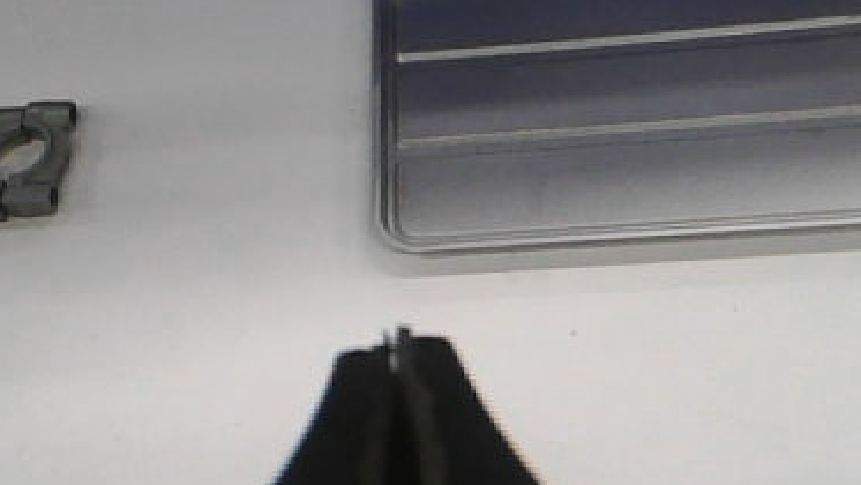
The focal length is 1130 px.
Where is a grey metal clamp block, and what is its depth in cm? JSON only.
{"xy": [26, 192], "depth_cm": 45.3}
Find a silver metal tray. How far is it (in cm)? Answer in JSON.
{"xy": [785, 77], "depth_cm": 44.5}
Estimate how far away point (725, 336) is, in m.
0.39
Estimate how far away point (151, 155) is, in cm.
47.0
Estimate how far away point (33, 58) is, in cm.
50.8
